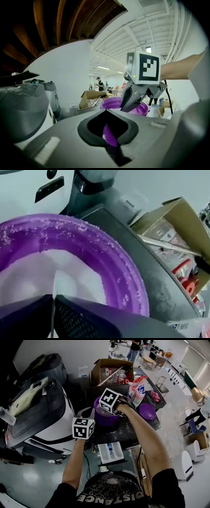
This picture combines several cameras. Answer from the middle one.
Prompt: Is the spot at (13,240) nearer to the camera than the spot at (59,254), or the other way round?
Response: spot at (13,240)

Prompt: how far away is the spot at (119,236) from the camera in this shot
(in inches)
Response: 14.6

Prompt: Depth estimate for the spot at (58,213), please. (in inches)
Response: 20.2

